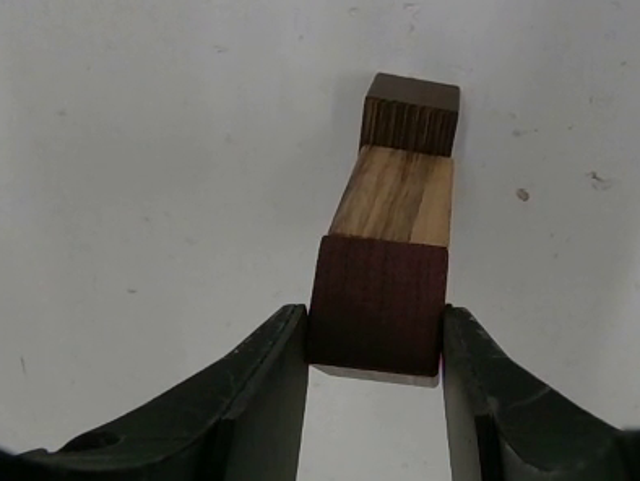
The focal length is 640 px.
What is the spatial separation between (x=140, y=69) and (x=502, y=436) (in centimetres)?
20.5

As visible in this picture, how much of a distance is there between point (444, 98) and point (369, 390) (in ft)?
0.486

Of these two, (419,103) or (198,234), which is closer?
(419,103)

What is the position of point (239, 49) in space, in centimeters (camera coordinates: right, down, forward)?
(-2.7, -6.6, 22.6)

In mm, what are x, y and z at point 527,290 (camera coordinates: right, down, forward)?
(84, 20, 250)

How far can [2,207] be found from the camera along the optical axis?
11.07 inches

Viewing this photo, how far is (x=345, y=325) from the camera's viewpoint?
0.140 metres

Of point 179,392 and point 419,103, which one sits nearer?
point 179,392

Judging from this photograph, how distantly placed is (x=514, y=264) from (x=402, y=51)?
3.69 inches

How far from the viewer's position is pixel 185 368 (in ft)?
1.011

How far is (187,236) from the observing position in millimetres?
270

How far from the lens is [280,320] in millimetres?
133

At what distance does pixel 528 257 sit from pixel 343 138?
8.6 cm

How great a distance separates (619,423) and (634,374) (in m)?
0.030

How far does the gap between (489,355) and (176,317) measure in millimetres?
210

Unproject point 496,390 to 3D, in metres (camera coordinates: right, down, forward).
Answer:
(0.025, 0.022, 0.089)

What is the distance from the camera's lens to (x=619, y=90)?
205mm

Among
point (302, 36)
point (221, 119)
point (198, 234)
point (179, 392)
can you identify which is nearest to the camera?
point (179, 392)

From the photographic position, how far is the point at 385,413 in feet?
0.980

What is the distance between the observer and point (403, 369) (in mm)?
137

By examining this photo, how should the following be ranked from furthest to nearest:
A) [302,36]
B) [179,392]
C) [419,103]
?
[302,36] > [419,103] > [179,392]

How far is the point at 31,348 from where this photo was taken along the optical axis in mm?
320

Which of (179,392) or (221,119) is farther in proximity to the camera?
(221,119)
